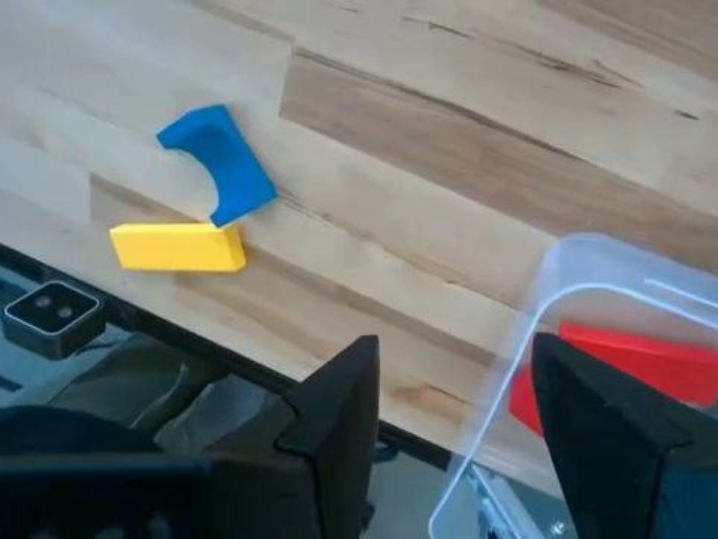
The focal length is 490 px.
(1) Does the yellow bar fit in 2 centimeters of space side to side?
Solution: no
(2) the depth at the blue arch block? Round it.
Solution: 27 centimeters
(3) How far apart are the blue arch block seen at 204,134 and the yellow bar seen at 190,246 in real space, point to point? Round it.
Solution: 8 centimeters
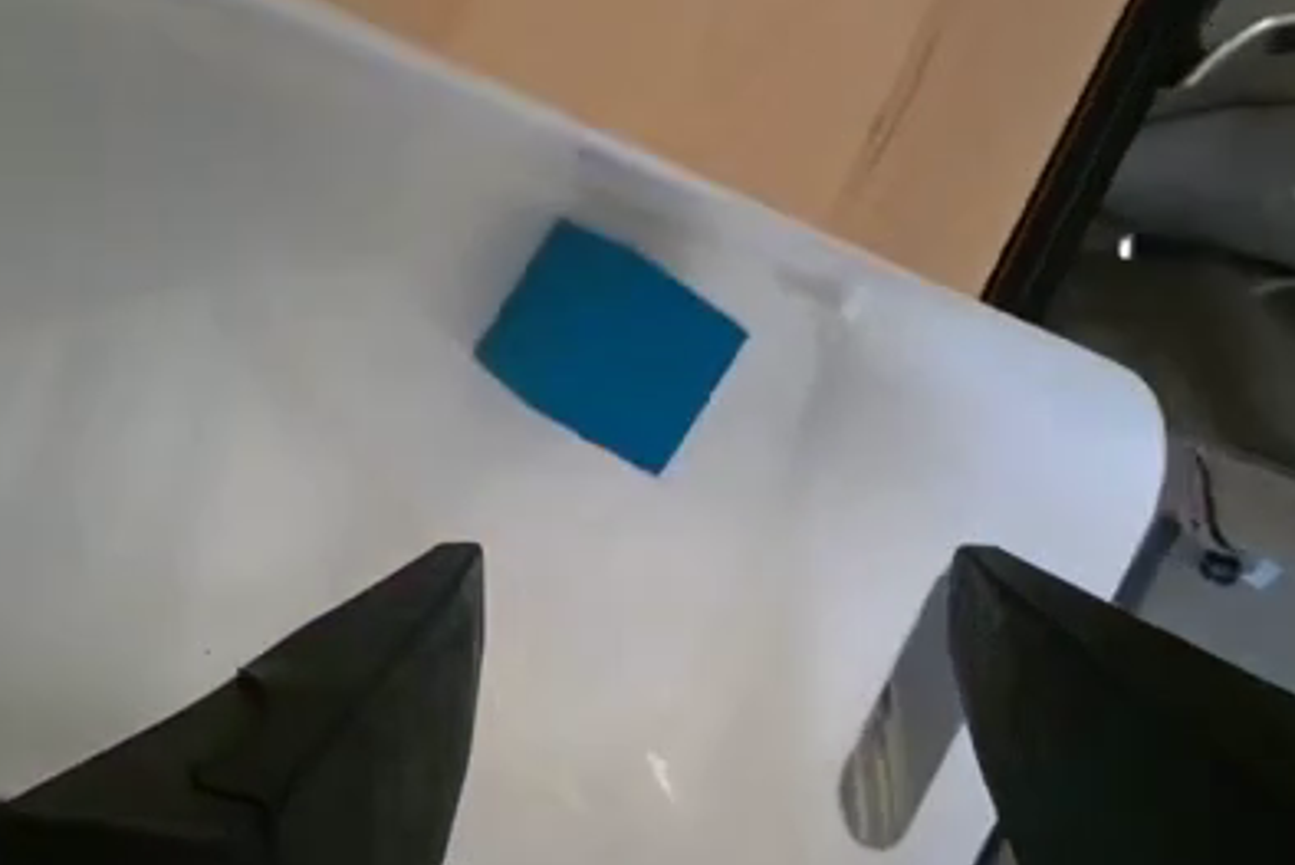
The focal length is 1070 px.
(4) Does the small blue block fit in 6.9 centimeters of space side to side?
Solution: yes
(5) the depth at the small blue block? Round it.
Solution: 18 centimeters
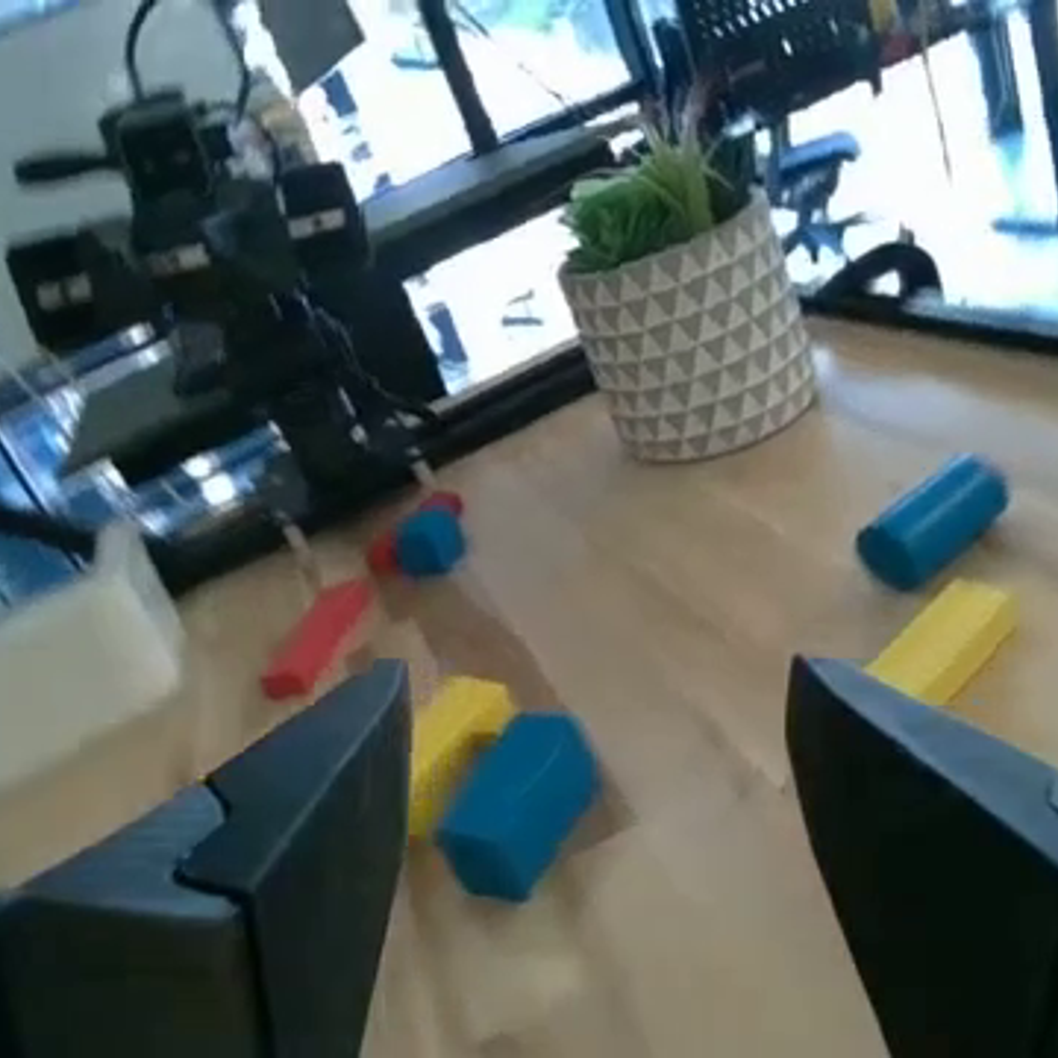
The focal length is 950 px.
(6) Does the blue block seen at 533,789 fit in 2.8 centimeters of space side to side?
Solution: no
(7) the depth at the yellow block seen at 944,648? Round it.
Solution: 33 centimeters
